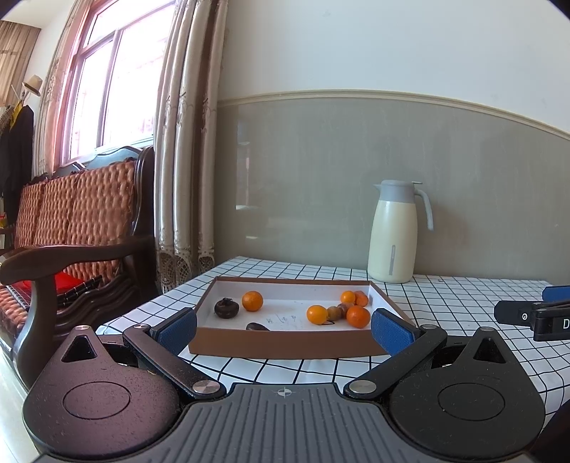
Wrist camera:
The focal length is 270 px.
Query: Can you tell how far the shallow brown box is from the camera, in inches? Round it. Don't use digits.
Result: thirteen inches
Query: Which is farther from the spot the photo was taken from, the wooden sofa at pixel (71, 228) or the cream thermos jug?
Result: the wooden sofa
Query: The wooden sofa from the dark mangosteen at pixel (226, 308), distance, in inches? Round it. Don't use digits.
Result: forty inches
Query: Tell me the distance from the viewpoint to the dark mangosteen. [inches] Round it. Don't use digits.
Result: eighteen inches
